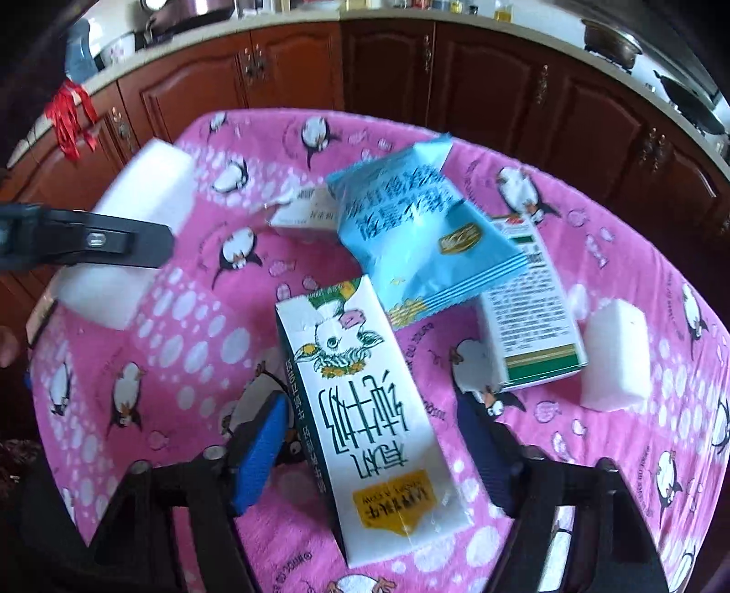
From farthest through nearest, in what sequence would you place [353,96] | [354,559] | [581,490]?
[353,96] → [354,559] → [581,490]

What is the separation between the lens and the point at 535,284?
13.3 cm

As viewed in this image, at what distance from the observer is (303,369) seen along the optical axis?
0.111 metres

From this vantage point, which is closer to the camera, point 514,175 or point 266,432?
point 266,432

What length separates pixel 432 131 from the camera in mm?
881

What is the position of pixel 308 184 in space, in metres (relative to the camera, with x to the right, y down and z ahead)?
(-0.053, -0.125, 0.227)

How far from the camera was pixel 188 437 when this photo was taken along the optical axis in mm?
127

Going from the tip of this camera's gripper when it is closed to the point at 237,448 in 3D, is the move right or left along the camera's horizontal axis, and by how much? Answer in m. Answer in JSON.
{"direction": "left", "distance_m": 0.043}

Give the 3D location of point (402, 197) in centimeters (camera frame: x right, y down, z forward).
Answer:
(1.7, -6.3, 12.9)

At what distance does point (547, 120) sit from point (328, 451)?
105.3cm

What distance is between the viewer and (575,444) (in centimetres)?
12.0

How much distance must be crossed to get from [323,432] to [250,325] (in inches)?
3.72

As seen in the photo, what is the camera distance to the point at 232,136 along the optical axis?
0.262 meters

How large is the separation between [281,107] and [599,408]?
1.104 meters

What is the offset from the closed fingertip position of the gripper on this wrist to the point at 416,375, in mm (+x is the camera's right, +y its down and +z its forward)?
(25, -9, 17)

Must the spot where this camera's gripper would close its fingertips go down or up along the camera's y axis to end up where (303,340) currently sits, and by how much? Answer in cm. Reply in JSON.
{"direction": "up", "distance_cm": 3.0}

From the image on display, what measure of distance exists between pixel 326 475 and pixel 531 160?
1.088 m

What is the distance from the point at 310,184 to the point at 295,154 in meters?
0.044

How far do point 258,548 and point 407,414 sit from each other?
104 mm

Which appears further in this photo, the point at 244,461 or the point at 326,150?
the point at 326,150

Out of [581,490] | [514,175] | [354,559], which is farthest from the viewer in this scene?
[514,175]

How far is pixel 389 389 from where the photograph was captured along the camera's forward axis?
0.340 feet

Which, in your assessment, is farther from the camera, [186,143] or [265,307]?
[186,143]

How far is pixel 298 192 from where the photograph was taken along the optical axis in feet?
0.649

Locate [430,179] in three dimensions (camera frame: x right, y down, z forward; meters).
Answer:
(0.032, -0.073, 0.127)

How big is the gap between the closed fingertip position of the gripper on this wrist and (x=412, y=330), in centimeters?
5.1

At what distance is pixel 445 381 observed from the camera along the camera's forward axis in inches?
5.71
